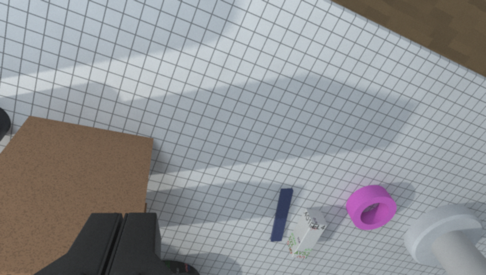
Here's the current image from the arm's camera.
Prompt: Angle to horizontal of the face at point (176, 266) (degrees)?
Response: 90 deg

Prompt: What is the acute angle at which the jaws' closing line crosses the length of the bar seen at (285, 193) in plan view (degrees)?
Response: 85 deg

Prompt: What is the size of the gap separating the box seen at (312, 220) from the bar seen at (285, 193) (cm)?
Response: 0.9cm

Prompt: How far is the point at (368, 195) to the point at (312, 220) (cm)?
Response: 6.4cm

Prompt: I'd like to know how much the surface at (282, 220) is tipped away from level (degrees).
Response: 0 deg

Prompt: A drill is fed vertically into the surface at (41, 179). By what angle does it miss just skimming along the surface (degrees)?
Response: 0 deg

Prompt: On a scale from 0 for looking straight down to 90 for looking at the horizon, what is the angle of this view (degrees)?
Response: 33 deg

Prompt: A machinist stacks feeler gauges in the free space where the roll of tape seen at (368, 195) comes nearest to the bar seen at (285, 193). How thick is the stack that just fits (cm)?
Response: 6.7cm

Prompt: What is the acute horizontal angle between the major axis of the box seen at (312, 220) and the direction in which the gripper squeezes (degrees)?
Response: 71 deg

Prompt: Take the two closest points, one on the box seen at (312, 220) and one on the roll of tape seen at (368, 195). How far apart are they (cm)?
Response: 2.9cm

